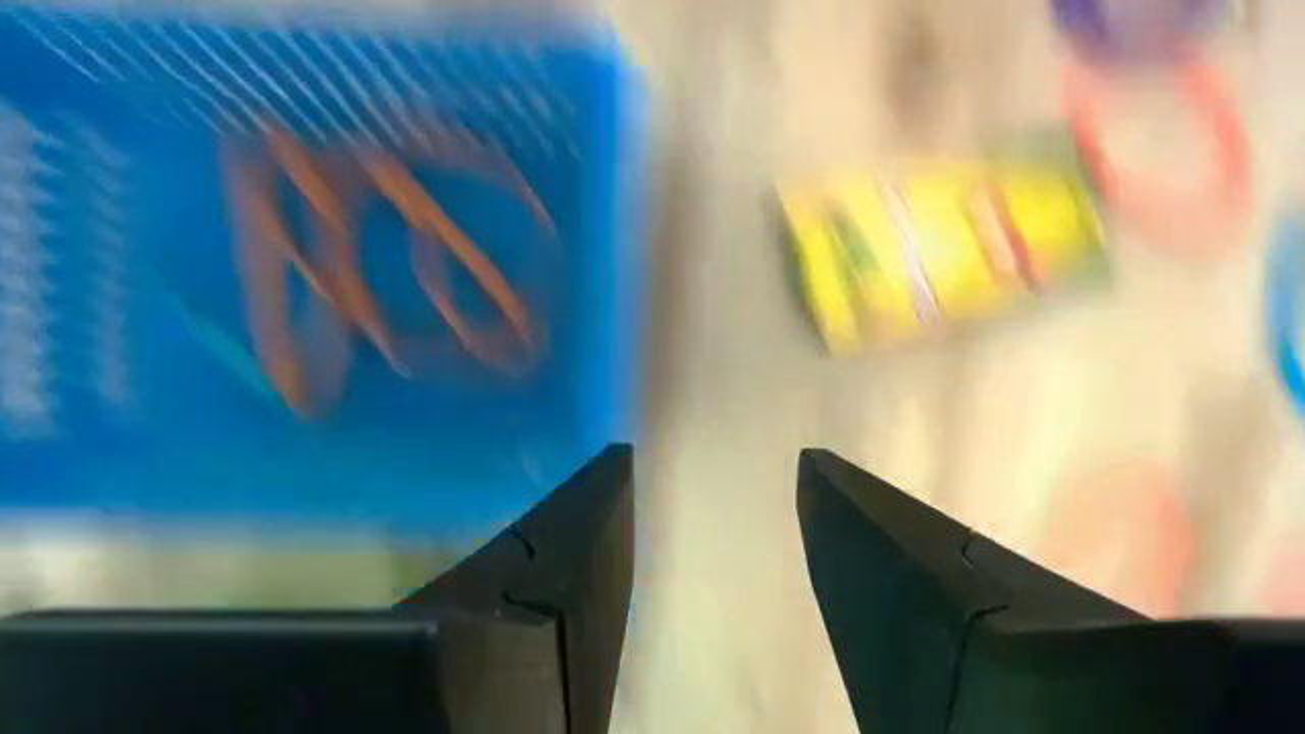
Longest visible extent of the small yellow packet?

around 9.7 cm

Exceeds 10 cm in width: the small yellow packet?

no

